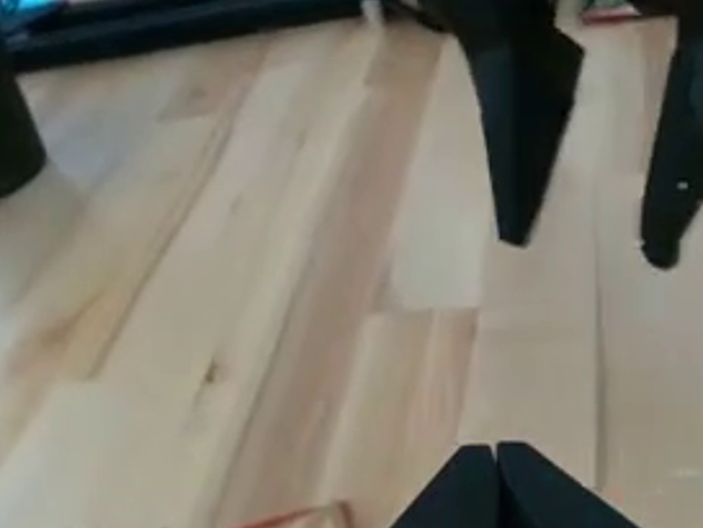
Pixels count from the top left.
est. distance the surface at (670,374) to the surface at (29,348) = 11 inches
viewer distance to the surface at (413,403) = 11 inches
camera range to the surface at (37,408) = 13 inches
estimated 3D distance, the surface at (9,99) to the surface at (534,518) = 19 inches
lens-to-surface at (670,374) distance = 10 inches
